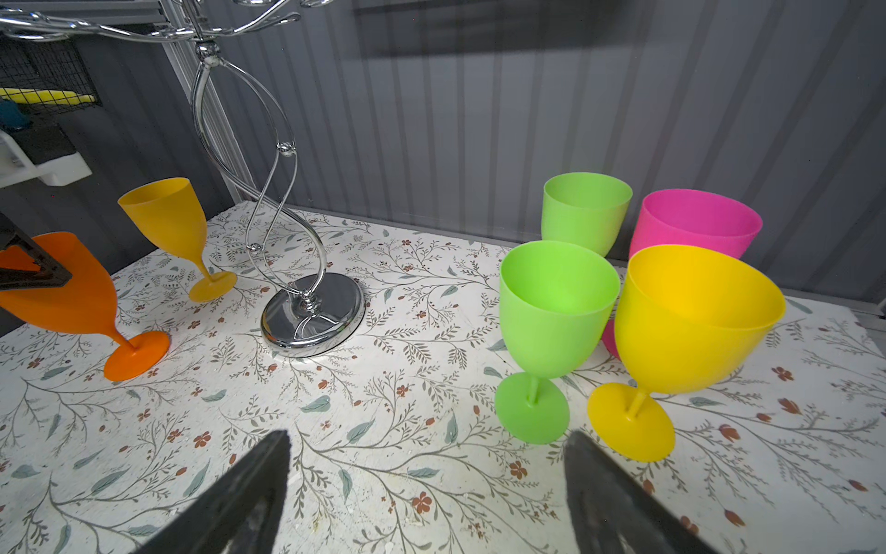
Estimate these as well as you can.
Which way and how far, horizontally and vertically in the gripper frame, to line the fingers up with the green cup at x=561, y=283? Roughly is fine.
Right 121 millimetres; down 44 millimetres
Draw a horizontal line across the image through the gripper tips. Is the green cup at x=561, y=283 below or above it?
Above
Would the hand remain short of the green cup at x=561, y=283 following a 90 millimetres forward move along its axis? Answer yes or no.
Yes
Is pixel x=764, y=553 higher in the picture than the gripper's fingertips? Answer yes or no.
No
